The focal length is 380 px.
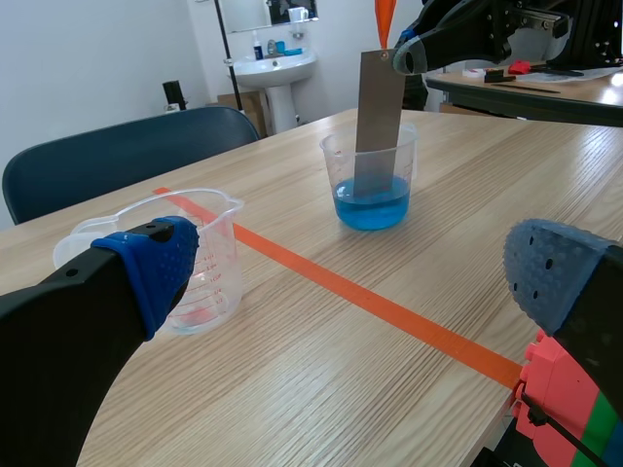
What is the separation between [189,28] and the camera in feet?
8.031

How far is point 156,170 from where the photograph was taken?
0.691m

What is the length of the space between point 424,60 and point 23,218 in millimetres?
607

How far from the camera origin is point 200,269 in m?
0.255

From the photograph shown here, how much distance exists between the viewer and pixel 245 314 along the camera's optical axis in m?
0.300

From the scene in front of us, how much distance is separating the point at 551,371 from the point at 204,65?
2.852 m

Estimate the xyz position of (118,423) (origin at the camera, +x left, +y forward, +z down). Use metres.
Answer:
(0.117, 0.226, 0.109)

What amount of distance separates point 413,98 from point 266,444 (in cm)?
251.1

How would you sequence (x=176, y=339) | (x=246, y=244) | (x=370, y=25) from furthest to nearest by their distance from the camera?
(x=370, y=25), (x=246, y=244), (x=176, y=339)

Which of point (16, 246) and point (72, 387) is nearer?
point (72, 387)

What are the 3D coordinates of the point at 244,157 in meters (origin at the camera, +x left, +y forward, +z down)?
(0.123, 0.671, -0.146)

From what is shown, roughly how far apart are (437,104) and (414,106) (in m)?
0.168

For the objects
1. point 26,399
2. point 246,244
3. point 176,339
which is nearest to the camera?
point 26,399

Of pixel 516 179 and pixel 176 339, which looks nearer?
pixel 176 339

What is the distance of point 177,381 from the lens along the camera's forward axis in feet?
0.816

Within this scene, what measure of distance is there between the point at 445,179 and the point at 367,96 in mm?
183

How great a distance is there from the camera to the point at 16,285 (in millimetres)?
380

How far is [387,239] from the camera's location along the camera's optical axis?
37.3 centimetres

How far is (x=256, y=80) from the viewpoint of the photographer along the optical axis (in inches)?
88.37

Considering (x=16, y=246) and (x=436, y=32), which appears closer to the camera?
(x=436, y=32)

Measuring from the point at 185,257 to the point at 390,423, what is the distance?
159mm

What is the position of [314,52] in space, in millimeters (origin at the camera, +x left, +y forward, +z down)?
(0, 2435, -1207)

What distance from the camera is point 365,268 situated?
33.6cm
